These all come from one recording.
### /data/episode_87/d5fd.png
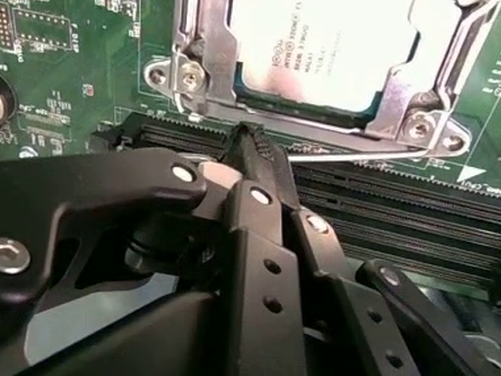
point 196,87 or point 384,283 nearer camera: point 384,283
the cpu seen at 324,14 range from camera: 14 cm
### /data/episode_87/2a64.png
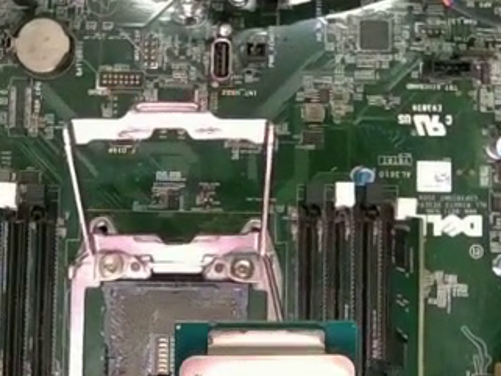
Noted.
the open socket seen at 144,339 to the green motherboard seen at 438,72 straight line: 14 cm
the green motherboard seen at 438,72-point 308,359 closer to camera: point 308,359
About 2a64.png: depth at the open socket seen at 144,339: 22 cm
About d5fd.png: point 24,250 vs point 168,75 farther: point 168,75
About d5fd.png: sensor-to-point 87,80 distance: 18 cm
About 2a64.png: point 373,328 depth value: 23 cm
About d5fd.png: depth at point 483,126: 16 cm
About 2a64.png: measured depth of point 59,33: 22 cm
